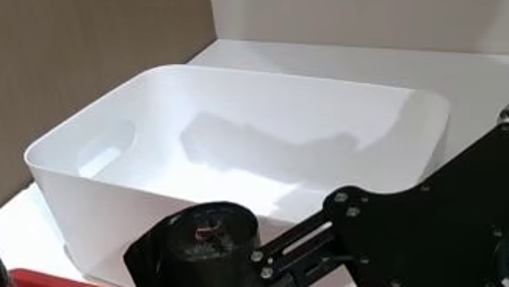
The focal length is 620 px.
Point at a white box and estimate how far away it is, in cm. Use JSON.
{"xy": [179, 138], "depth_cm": 63.2}
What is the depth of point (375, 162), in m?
0.57
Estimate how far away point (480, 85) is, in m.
0.78
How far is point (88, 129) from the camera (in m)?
0.53
